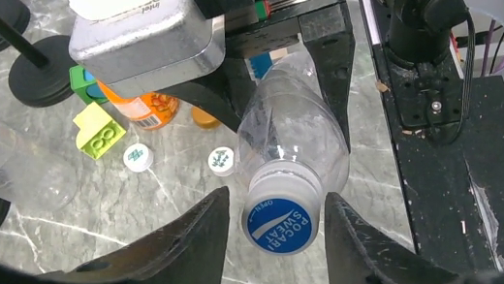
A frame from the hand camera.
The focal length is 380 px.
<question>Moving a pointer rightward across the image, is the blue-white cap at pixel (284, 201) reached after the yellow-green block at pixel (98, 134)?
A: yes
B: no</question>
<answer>A</answer>
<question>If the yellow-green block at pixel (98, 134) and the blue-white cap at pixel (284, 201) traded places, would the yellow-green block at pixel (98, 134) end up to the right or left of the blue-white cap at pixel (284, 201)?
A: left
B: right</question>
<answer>B</answer>
